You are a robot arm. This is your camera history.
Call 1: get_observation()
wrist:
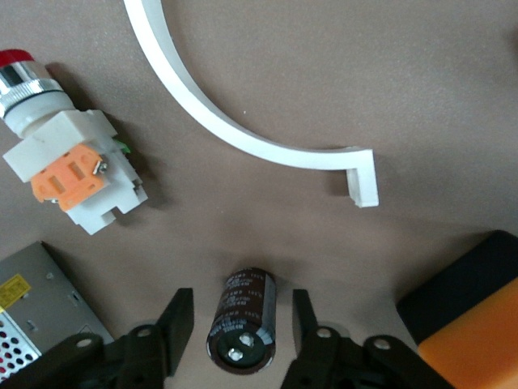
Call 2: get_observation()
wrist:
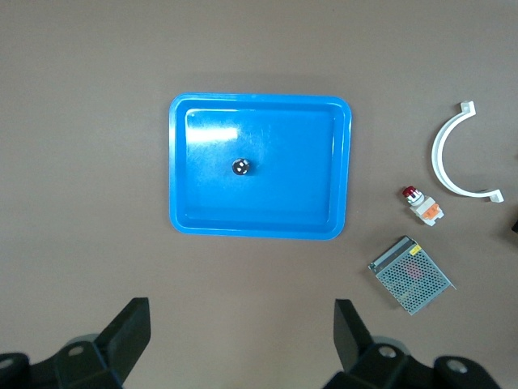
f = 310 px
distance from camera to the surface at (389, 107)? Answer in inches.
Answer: 23.2 inches.
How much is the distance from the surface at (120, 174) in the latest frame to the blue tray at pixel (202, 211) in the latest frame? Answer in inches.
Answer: 7.1 inches.
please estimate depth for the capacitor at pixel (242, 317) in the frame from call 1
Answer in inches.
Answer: 5.3 inches.
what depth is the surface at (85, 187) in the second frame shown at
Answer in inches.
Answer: 24.8 inches.
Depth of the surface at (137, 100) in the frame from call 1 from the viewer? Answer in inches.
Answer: 5.9 inches.
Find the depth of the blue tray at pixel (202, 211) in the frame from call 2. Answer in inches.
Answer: 24.6 inches.
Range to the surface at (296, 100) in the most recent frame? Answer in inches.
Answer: 22.2 inches.
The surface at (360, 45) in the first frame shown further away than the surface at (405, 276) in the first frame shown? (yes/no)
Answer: No.
